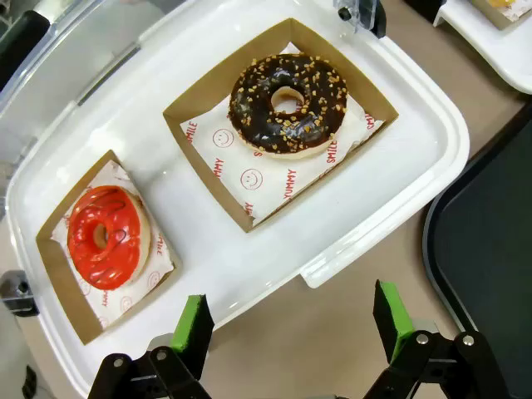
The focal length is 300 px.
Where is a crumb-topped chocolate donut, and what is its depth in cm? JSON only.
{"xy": [302, 133], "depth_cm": 20.7}
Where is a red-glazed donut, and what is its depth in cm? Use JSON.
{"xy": [110, 259], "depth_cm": 23.1}
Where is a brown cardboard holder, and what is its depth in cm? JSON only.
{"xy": [213, 87], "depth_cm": 24.7}
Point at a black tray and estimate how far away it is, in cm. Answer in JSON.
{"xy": [477, 233], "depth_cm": 20.6}
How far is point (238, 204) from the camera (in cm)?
24.0
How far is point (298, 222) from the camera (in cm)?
23.5
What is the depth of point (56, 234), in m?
0.276
